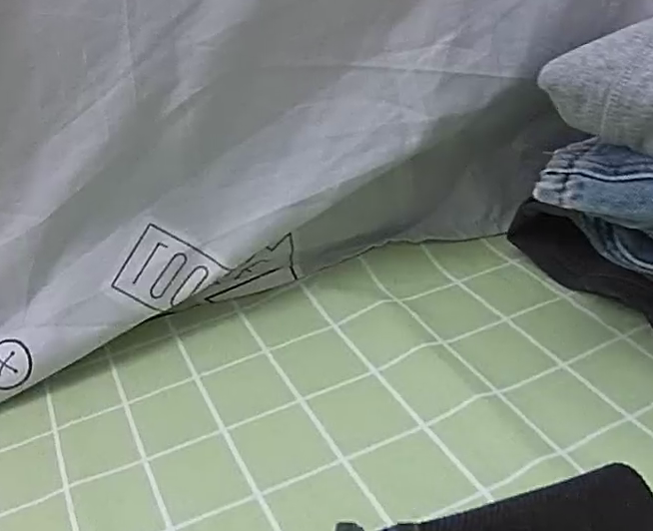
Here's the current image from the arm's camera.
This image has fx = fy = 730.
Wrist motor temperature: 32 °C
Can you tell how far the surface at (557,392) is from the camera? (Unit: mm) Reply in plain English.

Relative to the camera, the surface at (557,392) sits at a depth of 315 millimetres.

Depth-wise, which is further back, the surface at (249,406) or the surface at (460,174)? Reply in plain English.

As for the surface at (249,406) and the surface at (460,174), the farther away is the surface at (460,174).

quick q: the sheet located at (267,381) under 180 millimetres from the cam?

nope

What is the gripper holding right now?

Nothing that can be seen.

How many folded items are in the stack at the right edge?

There are three folded items in the stack.

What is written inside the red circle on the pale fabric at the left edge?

The circle is black, with an X inside.

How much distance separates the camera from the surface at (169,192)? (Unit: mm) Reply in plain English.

The z-distance from the camera to the surface at (169,192) is 374 millimetres.

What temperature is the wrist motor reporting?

32 °C

